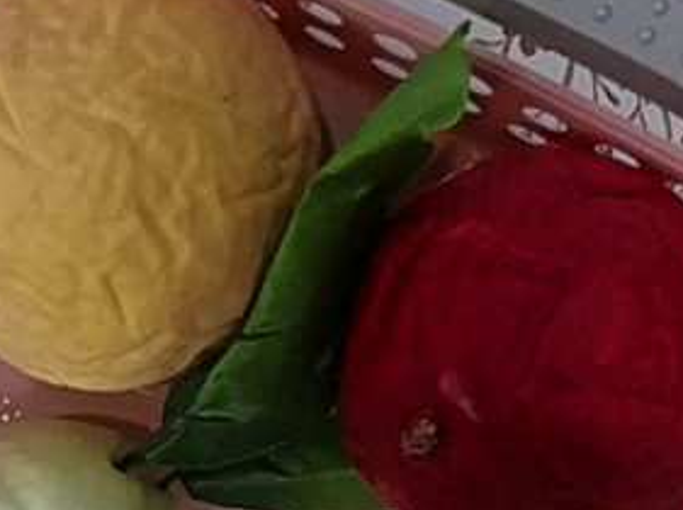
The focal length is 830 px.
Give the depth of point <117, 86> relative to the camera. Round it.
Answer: About 0.11 metres.
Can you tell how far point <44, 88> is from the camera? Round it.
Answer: About 0.11 metres.
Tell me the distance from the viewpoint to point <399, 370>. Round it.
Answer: About 0.12 metres.
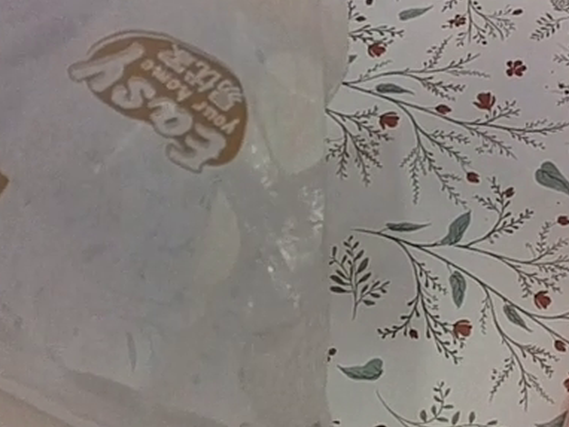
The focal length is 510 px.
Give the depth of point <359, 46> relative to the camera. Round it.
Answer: About 0.41 metres.
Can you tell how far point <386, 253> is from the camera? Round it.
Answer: About 0.33 metres.
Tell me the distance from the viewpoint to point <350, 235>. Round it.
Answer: About 0.35 metres.
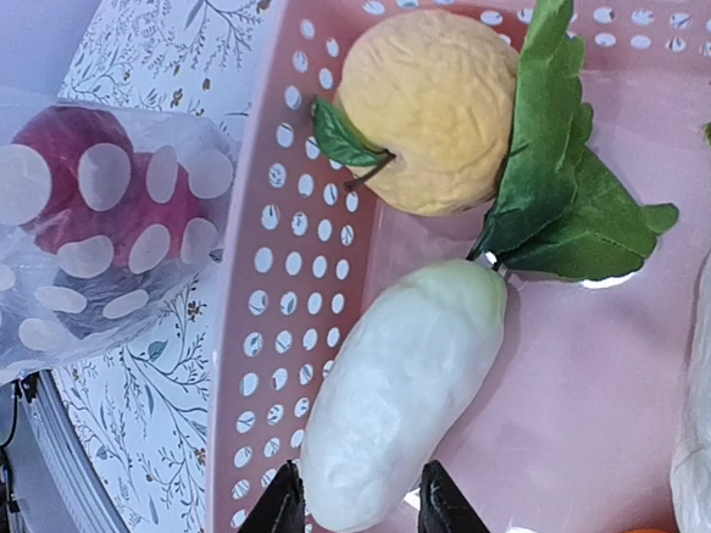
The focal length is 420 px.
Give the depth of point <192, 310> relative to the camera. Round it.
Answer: About 0.27 metres.
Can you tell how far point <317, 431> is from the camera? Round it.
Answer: About 0.14 metres.
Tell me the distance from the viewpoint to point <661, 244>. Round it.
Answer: About 0.13 metres.
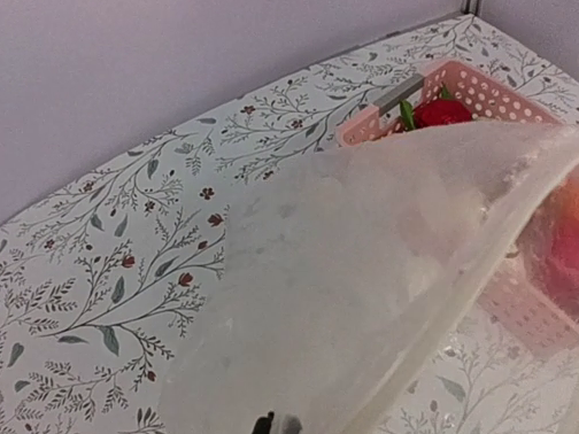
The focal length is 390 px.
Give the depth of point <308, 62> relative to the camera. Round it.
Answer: About 0.58 metres.
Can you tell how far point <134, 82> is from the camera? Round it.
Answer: About 0.45 metres.
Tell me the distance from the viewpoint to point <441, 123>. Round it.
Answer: About 0.38 metres.
